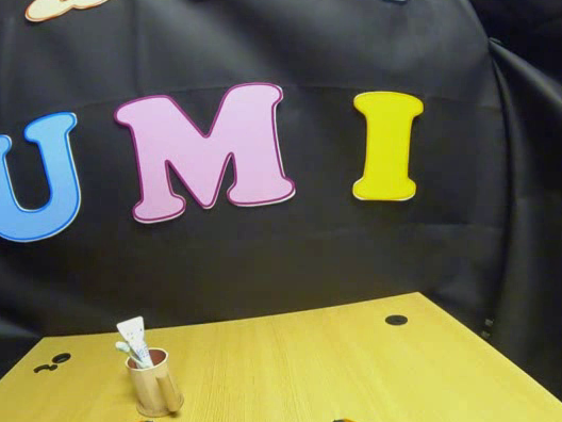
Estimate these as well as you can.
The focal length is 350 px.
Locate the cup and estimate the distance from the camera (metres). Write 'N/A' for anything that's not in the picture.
(154, 385), 0.444 meters
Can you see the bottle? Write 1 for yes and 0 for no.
0
